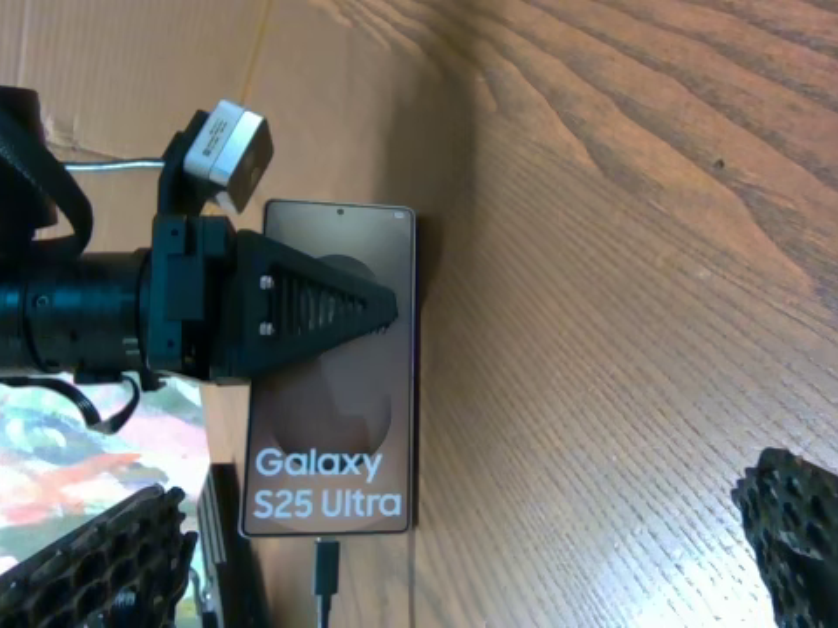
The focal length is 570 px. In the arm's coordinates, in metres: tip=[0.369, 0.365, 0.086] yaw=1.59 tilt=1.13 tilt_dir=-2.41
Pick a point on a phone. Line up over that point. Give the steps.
Phone: pixel (332, 409)
Spot straight below the gripper: (729, 514)
Error right in the picture: about -0.163 m
Error up in the picture: about 0.044 m
Picture right, in the arm's axes = (cos(yaw), sin(yaw)) = (cos(1.59), sin(1.59)) = (-0.019, 1.000)
Picture up, in the arm's axes = (-sin(yaw), cos(yaw)) = (-1.000, -0.019)
Move = error right * picture right + error up * picture up = -0.163 * (-0.019, 1.000) + 0.044 * (-1.000, -0.019) = (-0.041, -0.164) m
Goal = tip + move = (0.369, 0.365) + (-0.041, -0.164) = (0.328, 0.201) m
Length of the move = sqrt((-0.041)^2 + (-0.164)^2) = 0.169 m
Lined up already (within 0.02 m)? 0.169 >= 0.02, so no
